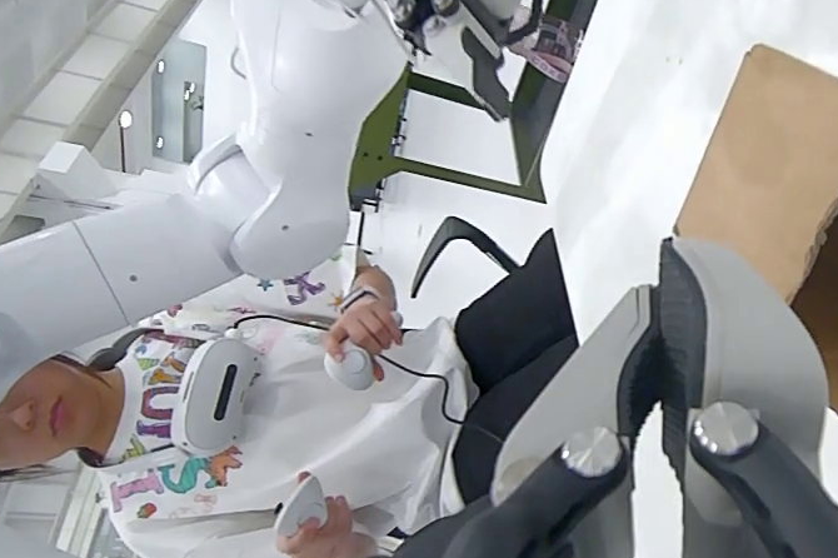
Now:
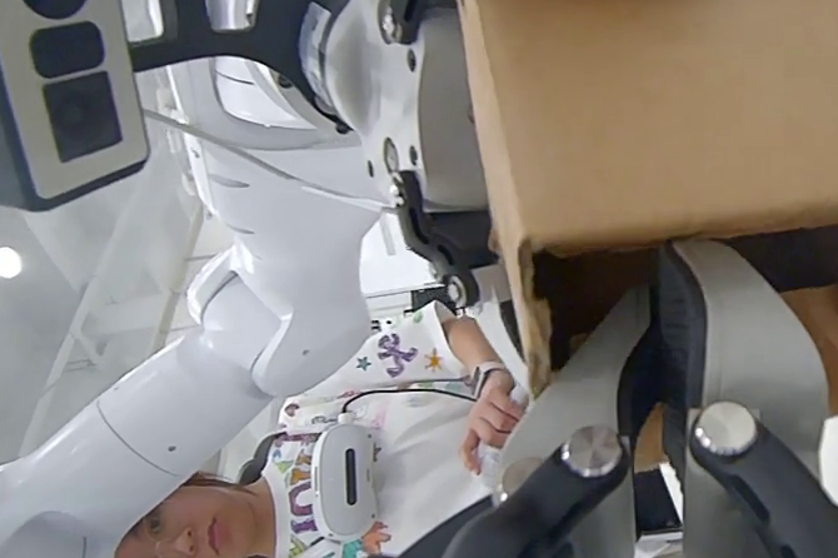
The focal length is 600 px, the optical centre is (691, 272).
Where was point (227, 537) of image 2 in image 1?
[69, 421]
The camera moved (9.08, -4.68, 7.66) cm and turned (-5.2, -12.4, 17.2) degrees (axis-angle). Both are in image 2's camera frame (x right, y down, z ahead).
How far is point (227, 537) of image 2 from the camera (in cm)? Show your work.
Same point in image 1: (69, 421)
Lens distortion: too large to triangulate
Estimated depth ≈ 72.4 cm
